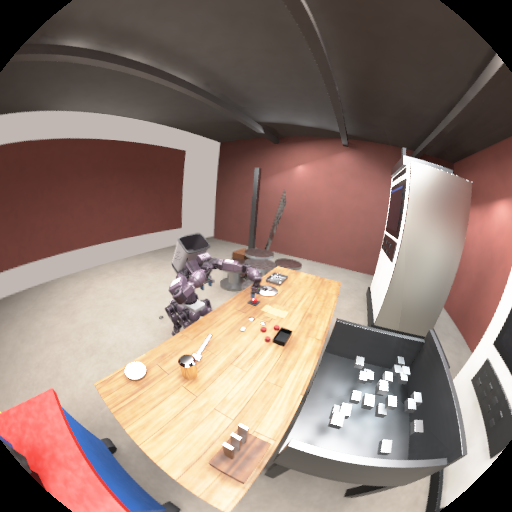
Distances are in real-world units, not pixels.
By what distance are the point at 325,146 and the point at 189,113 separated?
4050mm

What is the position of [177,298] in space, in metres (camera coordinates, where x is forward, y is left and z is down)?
(1.328, 0.594, 0.322)

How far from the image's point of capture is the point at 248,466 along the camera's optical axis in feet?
1.370

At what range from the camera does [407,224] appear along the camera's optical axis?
6.514 feet

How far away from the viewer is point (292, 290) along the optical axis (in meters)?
2.175

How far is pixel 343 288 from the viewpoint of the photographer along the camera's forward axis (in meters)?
4.173

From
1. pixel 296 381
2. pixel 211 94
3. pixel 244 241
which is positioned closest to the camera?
pixel 296 381

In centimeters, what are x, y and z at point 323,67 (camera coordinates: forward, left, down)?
(147.5, -87.7, -245.0)

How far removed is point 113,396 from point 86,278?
4.165 metres

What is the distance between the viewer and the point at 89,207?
199.14 inches

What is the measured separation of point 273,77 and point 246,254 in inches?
141.64

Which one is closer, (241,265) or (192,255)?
(192,255)

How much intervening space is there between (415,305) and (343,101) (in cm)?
384.9

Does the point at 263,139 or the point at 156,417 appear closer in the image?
the point at 156,417

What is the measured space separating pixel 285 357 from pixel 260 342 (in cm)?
22.7

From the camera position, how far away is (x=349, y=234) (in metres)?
5.243

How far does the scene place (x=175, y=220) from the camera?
9.169m

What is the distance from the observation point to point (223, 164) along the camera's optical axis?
682.6cm

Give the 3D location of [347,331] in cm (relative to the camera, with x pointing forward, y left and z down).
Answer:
(126.4, -70.4, 58.1)

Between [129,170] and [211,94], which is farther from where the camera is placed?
[129,170]

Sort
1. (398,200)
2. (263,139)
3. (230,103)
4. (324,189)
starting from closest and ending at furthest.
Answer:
(398,200)
(230,103)
(324,189)
(263,139)

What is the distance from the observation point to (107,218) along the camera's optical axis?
5.884m

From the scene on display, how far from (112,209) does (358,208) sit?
8.915 metres
